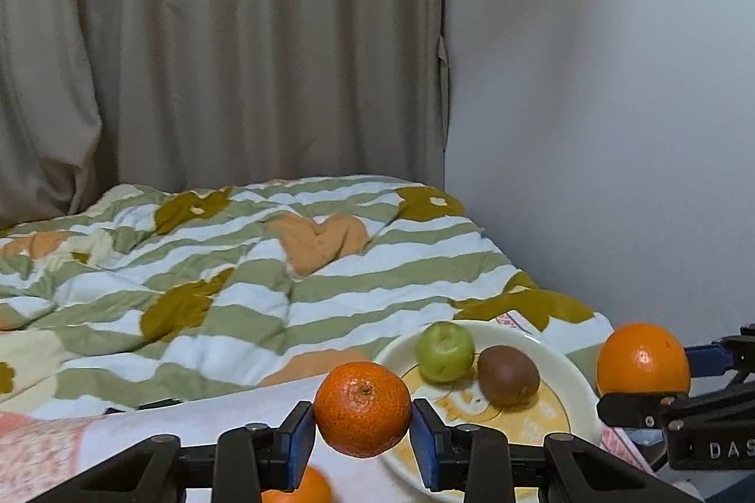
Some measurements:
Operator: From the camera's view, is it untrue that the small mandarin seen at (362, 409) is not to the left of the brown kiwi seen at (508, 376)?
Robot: yes
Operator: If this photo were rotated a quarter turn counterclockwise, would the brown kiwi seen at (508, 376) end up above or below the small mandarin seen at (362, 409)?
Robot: above
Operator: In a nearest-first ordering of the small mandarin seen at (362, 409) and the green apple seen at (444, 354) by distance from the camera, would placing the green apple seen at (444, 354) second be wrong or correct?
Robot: correct
